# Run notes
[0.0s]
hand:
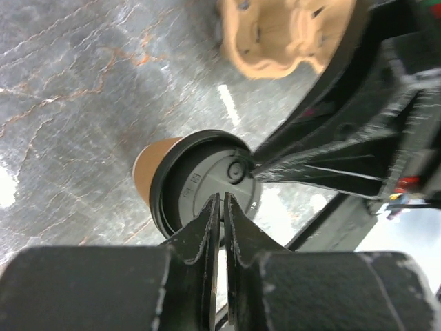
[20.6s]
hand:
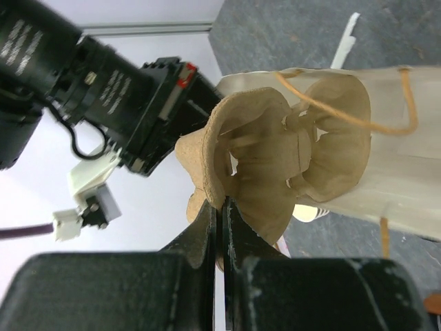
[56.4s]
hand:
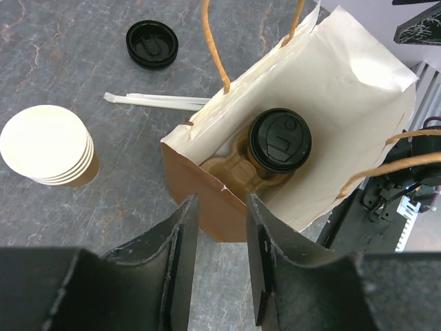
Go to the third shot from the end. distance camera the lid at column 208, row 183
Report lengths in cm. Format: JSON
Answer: {"estimate_cm": 17.1}
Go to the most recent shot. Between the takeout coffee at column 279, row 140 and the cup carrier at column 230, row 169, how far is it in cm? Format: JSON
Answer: {"estimate_cm": 9.8}
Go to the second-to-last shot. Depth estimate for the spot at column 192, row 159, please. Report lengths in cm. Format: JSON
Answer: {"estimate_cm": 14.6}
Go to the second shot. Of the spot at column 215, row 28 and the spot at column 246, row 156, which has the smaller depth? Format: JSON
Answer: {"estimate": "spot at column 246, row 156"}
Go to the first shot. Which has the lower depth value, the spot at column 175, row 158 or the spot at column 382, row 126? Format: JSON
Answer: {"estimate": "spot at column 382, row 126"}
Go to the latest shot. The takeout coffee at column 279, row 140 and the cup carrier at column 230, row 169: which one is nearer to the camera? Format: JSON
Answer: {"estimate": "takeout coffee"}
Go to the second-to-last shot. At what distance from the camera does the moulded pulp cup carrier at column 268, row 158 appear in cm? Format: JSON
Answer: {"estimate_cm": 19.6}
